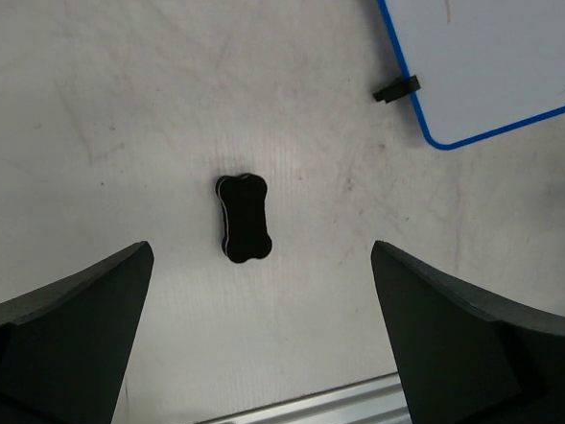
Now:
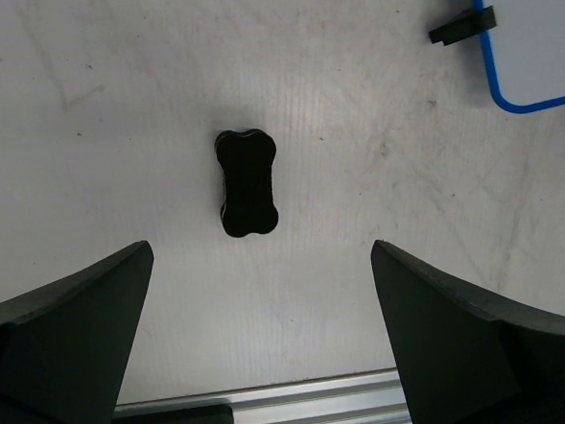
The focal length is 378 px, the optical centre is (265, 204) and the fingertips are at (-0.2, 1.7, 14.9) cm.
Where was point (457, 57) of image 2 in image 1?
[396, 111]
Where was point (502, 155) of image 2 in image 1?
[439, 184]
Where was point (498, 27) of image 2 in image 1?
[422, 89]
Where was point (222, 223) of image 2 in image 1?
[224, 252]
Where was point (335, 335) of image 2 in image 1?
[324, 350]
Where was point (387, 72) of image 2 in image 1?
[345, 124]
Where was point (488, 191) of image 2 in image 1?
[433, 213]
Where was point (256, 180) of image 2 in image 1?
[253, 213]
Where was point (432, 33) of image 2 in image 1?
[375, 94]
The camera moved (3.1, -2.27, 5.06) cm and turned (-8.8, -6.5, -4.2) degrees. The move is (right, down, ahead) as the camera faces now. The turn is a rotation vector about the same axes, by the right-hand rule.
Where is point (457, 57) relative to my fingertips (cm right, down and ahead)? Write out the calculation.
Same point in image 1: (396, 111)
Lens distortion: small
Without the rotation = (396, 111) rotated by (8.8, 6.5, 4.2) degrees = (464, 53)
Shift in x = 464 − 457 = 7 px, too small to triangulate
Depth ≈ 26.4 cm
Right of the camera ≈ 13.6 cm
Down from the camera ≈ -10.4 cm
Offset = (right, down, depth) − fingertips = (13.6, -10.4, 26.4) − (-0.2, 1.7, 14.9) = (13.8, -12.1, 11.5) cm
Between the fingers? no
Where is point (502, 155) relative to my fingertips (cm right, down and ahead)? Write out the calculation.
Same point in image 1: (439, 184)
Lens distortion: small
Without the rotation = (439, 184) rotated by (8.8, 6.5, 4.2) degrees = (501, 137)
Shift in y = 137 − 155 = -18 px
Pixels from centre = 137 − 204 = -67 px
Depth = (focal length × move down − pixels from centre × move ahead) / shift = (378 × (-2.27) − (-67) × 5.06) / (-18) = (-858.06 − (-339.02)) / (-18) = -519.04 / (-18) = 28.8 cm
Right of the camera ≈ 18.3 cm
Down from the camera ≈ -3.8 cm
Offset = (right, down, depth) − fingertips = (18.3, -3.8, 28.8) − (-0.2, 1.7, 14.9) = (18.5, -5.5, 13.9) cm
Between the fingers? no
